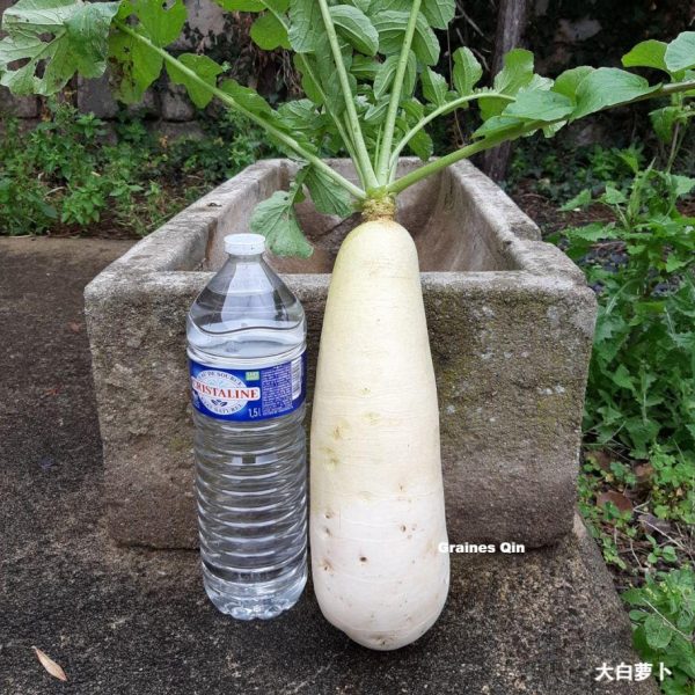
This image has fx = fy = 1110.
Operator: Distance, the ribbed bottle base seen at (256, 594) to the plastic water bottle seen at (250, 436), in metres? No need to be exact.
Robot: Straight line: 0.14m.
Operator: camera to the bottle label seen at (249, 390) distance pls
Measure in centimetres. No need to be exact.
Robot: The depth is 86cm.
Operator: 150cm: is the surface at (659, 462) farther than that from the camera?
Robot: nope
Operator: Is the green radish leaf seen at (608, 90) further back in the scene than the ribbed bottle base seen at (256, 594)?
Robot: nope
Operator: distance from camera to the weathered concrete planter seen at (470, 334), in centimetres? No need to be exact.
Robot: Close to 93cm.
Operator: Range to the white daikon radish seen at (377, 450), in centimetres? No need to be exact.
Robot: 84cm, roughly.
